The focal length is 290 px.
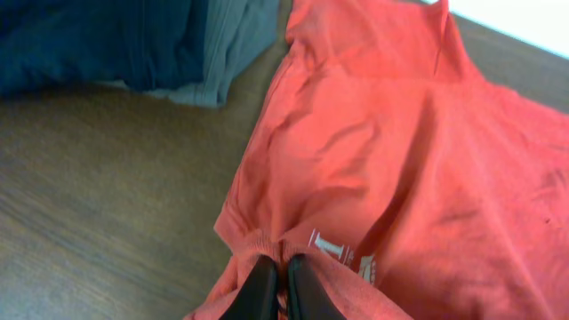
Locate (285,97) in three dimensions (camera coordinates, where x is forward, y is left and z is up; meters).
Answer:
(0.276, -0.001, 0.061)

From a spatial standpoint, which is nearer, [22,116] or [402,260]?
[402,260]

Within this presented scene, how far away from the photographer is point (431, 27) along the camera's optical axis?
0.333 metres

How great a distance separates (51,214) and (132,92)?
0.124m

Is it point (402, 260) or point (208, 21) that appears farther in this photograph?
point (208, 21)

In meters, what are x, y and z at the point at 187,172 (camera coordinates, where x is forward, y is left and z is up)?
(0.248, 0.084, -0.010)

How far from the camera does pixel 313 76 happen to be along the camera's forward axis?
28.8 cm

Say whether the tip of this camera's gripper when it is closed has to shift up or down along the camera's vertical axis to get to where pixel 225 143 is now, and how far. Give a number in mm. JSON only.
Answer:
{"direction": "up", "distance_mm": 49}

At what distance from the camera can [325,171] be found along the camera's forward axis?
252mm

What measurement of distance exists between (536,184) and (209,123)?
31.4cm

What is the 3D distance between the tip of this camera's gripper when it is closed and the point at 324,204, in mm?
149

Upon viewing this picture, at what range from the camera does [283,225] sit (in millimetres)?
229

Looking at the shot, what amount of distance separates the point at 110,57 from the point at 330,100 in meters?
0.185

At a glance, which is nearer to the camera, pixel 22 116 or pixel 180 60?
pixel 180 60

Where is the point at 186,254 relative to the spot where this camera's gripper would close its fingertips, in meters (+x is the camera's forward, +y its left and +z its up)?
(0.128, 0.076, -0.039)

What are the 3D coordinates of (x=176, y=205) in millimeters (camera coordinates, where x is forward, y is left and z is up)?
(236, 89, -37)

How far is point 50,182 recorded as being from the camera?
23.4 cm

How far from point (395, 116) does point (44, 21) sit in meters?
0.296

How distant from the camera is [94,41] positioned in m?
0.204

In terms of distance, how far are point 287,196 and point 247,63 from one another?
140 millimetres

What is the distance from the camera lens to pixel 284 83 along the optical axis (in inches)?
11.05

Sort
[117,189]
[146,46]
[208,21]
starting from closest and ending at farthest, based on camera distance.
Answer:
1. [146,46]
2. [117,189]
3. [208,21]

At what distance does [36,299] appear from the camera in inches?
8.00

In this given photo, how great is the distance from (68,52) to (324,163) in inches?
8.20

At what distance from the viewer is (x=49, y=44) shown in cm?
19.7

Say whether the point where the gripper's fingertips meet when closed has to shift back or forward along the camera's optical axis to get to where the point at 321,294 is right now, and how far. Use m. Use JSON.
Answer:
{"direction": "back", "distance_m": 0.032}

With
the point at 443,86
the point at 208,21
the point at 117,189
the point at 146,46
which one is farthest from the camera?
the point at 443,86
